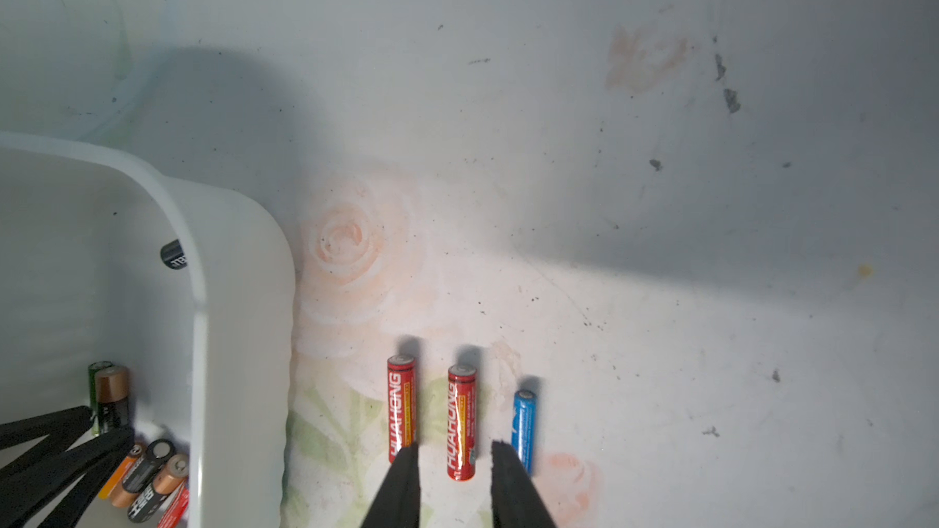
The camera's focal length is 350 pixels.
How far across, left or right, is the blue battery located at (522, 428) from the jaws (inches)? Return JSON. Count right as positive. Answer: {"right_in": 1.4}
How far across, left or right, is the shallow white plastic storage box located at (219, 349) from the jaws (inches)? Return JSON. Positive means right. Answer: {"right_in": -3.2}
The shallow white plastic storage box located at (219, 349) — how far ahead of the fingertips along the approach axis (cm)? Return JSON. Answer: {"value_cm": 3.6}
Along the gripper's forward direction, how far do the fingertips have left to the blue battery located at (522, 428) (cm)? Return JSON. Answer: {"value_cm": 4.5}
